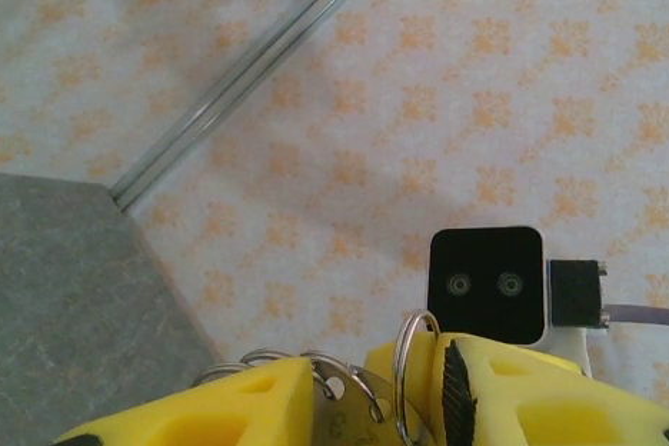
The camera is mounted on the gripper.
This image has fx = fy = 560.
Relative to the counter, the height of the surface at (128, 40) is 0.216 meters.
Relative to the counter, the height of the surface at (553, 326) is 0.394 meters.
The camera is 0.413 meters above the counter.
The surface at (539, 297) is 0.397 meters above the counter.
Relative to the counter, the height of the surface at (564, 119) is 0.517 meters.
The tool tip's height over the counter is 0.378 meters.
